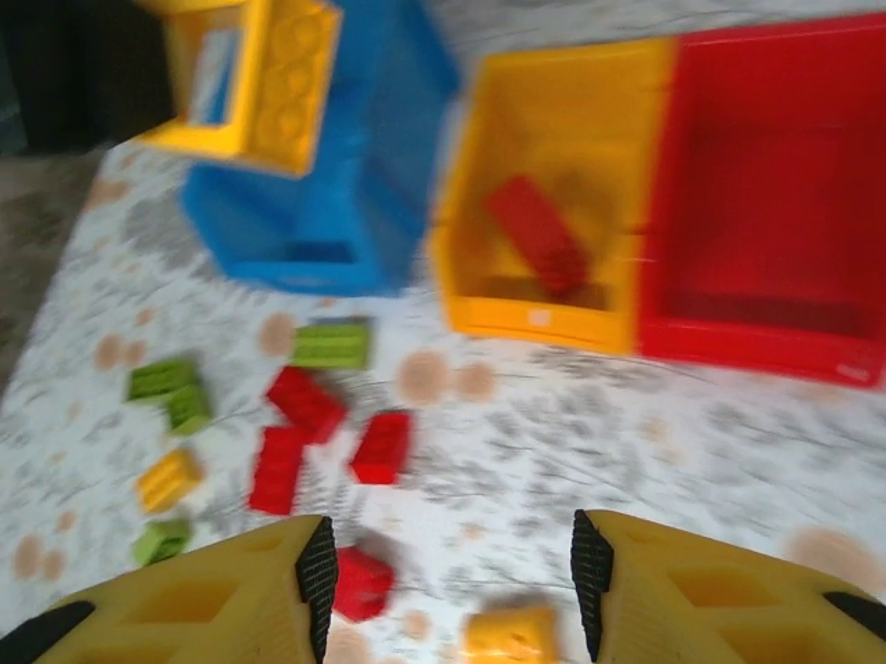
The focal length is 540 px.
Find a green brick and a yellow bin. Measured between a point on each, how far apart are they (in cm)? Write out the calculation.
Green brick: pixel (324, 346), depth ≈ 41.3 cm
Yellow bin: pixel (568, 118), depth ≈ 38.1 cm
Difference across the image ≈ 24.2 cm
Depth difference = 41.3 - 38.1 = 3.2 cm
Total distance = √(difference across the image² + depth difference²) = √(24.2² + 3.2²) = 24.4 cm
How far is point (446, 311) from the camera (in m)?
0.355
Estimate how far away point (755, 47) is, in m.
0.291
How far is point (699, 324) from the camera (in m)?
0.287
